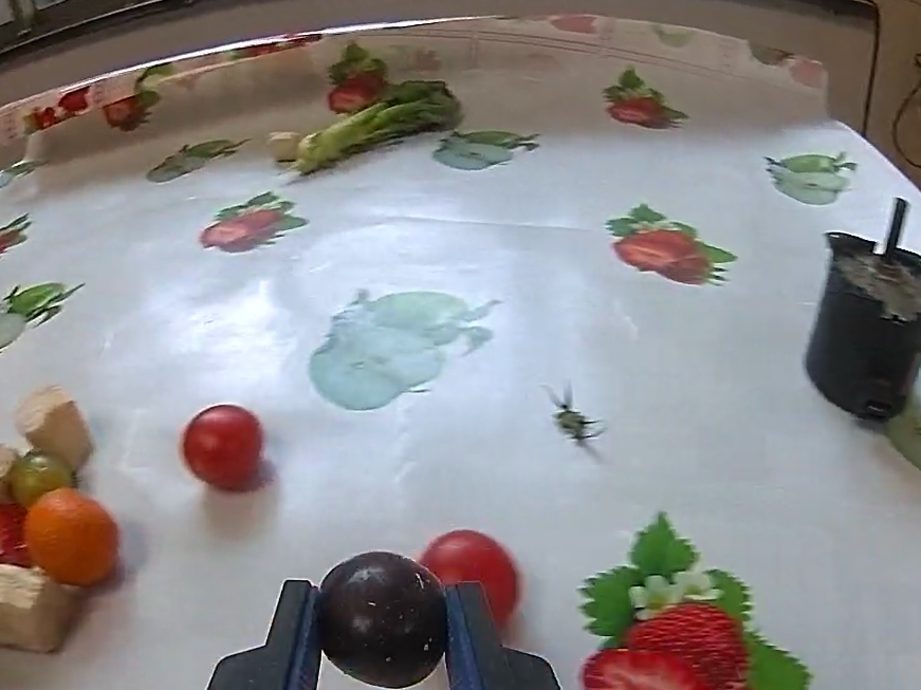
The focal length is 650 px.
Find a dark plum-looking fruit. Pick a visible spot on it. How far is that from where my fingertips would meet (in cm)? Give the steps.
Where the fingertips would meet: at (383, 612), depth ~ 12.9 cm
Dark plum-looking fruit: at (381, 603), depth ~ 11.8 cm
Forward = object depth - fingertip depth = 11.8 - 12.9 = -1.1 cm
Right of the fingertips ~ 0.0 cm
Down from the fingertips ~ -0.5 cm
Distance = sqrt(forward**2 + right**2 + down**2) = sqrt((-1.1)**2 + 0.0**2 + (-0.5)**2) = 1.2 cm
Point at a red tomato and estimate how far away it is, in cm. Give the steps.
Location: (222, 436)
Edges: (222, 405), (222, 488)
Size in the image = 488 - 405 = 83 px
Real size ~ 3.1 cm
Depth = focal length * real size / size in the image = 650 * 3.1 / 83 = 24.3 cm
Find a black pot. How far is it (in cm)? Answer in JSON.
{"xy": [863, 351], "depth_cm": 21.2}
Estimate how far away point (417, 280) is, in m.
0.34
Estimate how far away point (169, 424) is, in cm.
28.1
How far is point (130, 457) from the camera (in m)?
0.27
